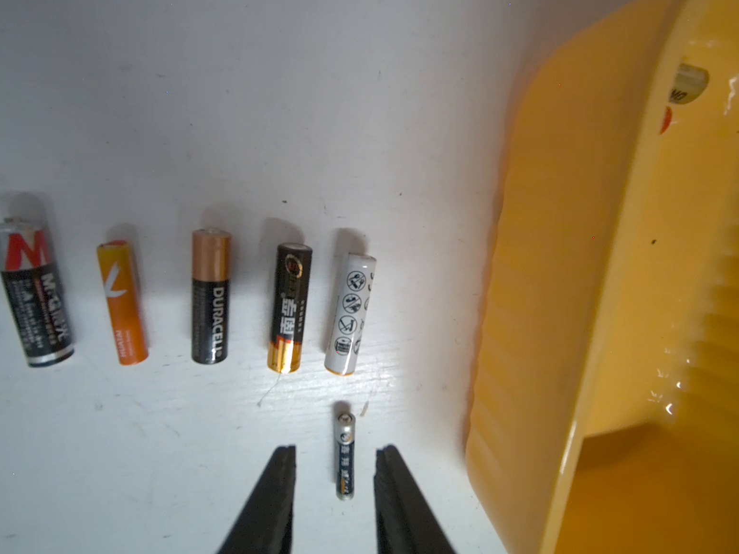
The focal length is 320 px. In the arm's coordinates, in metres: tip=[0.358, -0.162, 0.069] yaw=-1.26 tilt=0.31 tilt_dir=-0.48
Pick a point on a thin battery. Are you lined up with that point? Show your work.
Thin battery: at (345, 450)
Going straight down, the gripper lands at: (312, 364)
Error right in the picture ~ 0.014 m
Error up in the picture ~ -0.039 m
Picture right, in the arm's axes = (cos(yaw), sin(yaw)) = (cos(-1.26), sin(-1.26)) = (0.306, -0.952)
Picture up, in the arm's axes = (-sin(yaw), cos(yaw)) = (0.952, 0.306)
Move = error right * picture right + error up * picture up = 0.014 * (0.306, -0.952) + (-0.039) * (0.952, 0.306) = (-0.033, -0.025) m
Target = tip + move = (0.358, -0.162) + (-0.033, -0.025) = (0.325, -0.187) m
Distance to move = sqrt((-0.033)**2 + (-0.025)**2) = 0.041 m
Lined up (within 0.02 m)? 0.041 >= 0.02, so no
